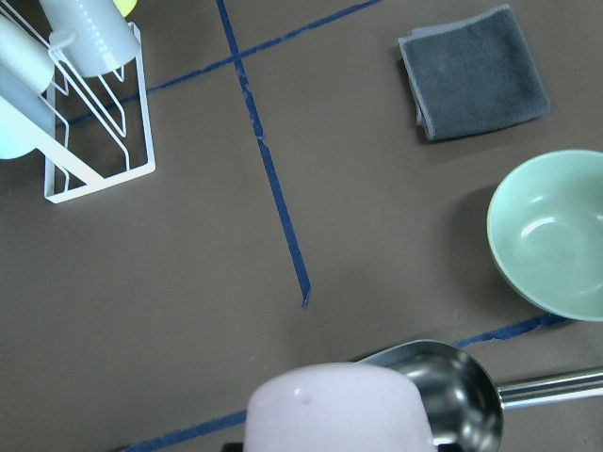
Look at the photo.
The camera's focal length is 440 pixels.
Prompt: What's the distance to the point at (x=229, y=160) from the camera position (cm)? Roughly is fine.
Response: 48

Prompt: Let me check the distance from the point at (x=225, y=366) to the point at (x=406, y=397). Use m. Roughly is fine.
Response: 0.30

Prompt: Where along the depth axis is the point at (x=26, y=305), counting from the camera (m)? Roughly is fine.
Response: 0.47

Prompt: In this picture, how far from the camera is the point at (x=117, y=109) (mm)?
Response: 543

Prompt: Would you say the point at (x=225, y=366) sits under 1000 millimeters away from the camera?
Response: Yes.

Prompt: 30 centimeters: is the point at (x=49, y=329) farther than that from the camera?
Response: Yes.

